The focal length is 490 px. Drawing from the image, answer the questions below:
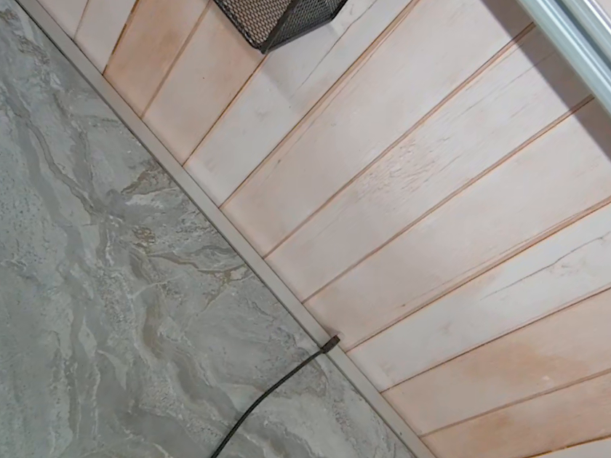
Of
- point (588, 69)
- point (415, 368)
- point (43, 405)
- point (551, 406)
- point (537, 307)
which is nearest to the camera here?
point (588, 69)

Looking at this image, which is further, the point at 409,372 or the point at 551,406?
the point at 409,372

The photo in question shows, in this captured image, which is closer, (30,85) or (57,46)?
(30,85)

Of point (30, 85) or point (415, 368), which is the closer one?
point (30, 85)

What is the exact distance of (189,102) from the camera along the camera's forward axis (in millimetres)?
531

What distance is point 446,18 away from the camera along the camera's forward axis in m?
0.384

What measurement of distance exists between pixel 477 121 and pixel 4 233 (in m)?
0.407

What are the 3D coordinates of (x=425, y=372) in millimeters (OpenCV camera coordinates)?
(135, 152, 566)

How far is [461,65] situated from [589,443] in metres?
0.387

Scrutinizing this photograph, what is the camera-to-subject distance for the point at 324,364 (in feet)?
1.789

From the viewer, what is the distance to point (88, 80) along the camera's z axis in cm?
54.1

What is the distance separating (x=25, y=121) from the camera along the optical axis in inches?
18.15

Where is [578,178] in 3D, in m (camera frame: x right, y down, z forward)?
(0.221, -0.039, 0.398)

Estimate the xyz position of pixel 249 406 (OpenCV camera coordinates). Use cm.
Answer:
(-5.4, 15.7, 47.2)

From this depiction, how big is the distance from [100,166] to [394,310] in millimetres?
340

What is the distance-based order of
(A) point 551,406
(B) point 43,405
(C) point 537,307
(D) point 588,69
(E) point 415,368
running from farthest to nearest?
(E) point 415,368, (A) point 551,406, (C) point 537,307, (B) point 43,405, (D) point 588,69

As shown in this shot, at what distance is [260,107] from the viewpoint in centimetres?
49.5

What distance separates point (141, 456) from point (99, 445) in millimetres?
34

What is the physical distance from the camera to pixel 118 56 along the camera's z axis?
54.3 centimetres

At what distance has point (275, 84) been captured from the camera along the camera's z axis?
476 millimetres

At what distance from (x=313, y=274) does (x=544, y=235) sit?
248 millimetres

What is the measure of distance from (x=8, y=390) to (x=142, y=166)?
0.238m

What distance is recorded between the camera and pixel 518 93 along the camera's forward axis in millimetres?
387
